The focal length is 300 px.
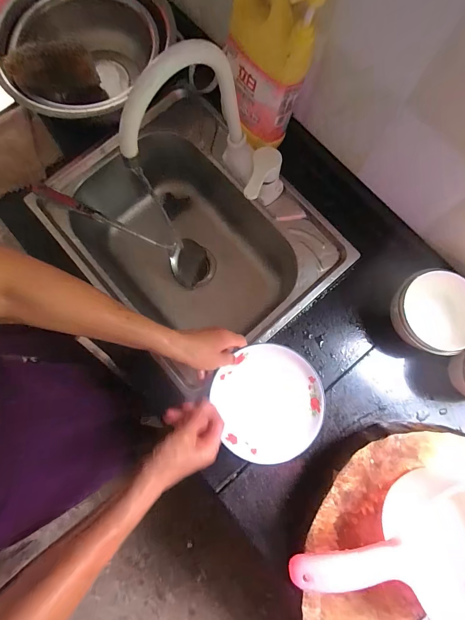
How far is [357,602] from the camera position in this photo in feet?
1.342

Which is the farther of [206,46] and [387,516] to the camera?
[387,516]

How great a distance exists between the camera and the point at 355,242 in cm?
58.0

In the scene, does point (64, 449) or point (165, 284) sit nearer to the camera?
point (64, 449)

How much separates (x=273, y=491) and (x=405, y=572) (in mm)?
213

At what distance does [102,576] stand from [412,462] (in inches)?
47.05

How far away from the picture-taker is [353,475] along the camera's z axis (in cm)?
43.6

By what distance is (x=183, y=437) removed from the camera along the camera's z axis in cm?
40.2

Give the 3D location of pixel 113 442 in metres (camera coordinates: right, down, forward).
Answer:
(-0.233, 0.259, 0.593)

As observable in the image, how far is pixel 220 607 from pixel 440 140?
1.442 m

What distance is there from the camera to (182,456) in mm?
394

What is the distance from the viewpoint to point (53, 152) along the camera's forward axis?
1.855 feet

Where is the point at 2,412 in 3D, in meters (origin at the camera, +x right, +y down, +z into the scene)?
(-0.396, 0.177, 0.525)

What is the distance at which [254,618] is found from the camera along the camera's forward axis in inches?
40.23

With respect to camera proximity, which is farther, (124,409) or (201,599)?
(201,599)

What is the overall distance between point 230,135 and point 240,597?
1.381 m

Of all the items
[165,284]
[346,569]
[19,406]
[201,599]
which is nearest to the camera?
[346,569]

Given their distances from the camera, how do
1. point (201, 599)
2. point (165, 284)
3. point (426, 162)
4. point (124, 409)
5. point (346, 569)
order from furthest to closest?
1. point (201, 599)
2. point (165, 284)
3. point (124, 409)
4. point (426, 162)
5. point (346, 569)

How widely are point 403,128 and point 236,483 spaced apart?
2.065 feet

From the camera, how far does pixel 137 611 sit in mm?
1047

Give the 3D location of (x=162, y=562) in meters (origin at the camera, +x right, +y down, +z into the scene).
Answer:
(-0.248, 0.894, 1.076)

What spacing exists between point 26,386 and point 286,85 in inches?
26.37

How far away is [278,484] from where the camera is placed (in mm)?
510
